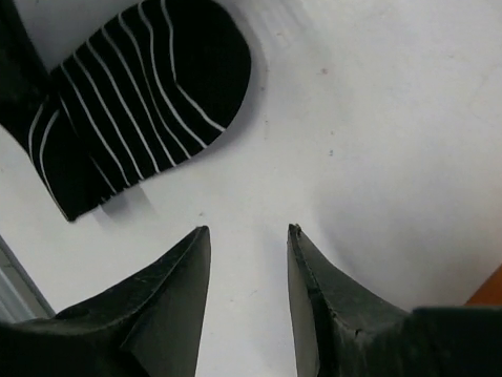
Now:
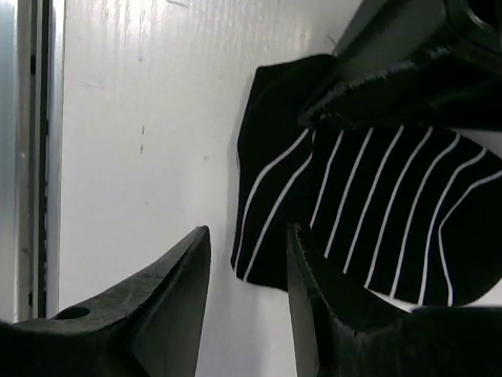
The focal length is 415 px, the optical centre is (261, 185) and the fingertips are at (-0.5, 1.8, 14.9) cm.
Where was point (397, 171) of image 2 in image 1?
[101, 71]
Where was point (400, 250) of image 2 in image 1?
[150, 121]
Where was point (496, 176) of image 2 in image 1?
[166, 11]
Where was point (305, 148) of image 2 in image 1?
[47, 111]
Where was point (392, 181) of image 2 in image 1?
[105, 80]
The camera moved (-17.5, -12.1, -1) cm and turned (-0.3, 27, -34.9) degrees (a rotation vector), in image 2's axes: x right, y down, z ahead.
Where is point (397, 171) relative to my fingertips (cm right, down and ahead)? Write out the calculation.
Match in image 1: (101, 71)
Lens distortion: small
Corrected for the turn = (101, 71) rotated by (0.3, -27, 34.9) degrees = (-37, -129)
Disparity in x = -37 - 397 = -434 px
Pixels from centre = -37 - 261 = -298 px
Depth = (focal length × move right - pixels from centre × move ahead) / disparity = (415 × (-17.5) - (-298) × (-1)) / (-434) = (-7262.5 - 298) / (-434) = -7560.5 / (-434) = 17.4 cm
Right of the camera = (x - centre x) × depth / focal length = (397 - 261) × 17.4 / 415 = 5.7 cm
Down from the camera = (y - centre y) × depth / focal length = (171 - 185) × 17.4 / 415 = -0.6 cm
From the fingertips = (right, down, depth) - fingertips = (5.7, -0.6, 17.4) - (-0.5, 1.8, 14.9) = (6.2, -2.4, 2.5) cm
Between the fingers? no
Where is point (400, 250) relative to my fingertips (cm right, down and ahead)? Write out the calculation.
Match in image 1: (150, 121)
Lens distortion: small
Corrected for the turn = (150, 121) rotated by (0.3, -27, 34.9) degrees = (-15, -30)
Disparity in x = -15 - 400 = -415 px
Pixels from centre = -15 - 261 = -276 px
Depth = (focal length × move right - pixels from centre × move ahead) / disparity = (415 × (-17.5) - (-276) × (-1)) / (-415) = (-7262.5 - 276) / (-415) = -7538.5 / (-415) = 18.2 cm
Right of the camera = (x - centre x) × depth / focal length = (400 - 261) × 18.2 / 415 = 6.1 cm
Down from the camera = (y - centre y) × depth / focal length = (250 - 185) × 18.2 / 415 = 2.9 cm
From the fingertips = (right, down, depth) - fingertips = (6.1, 2.9, 18.2) - (-0.5, 1.8, 14.9) = (6.6, 1.1, 3.3) cm
Between the fingers? no
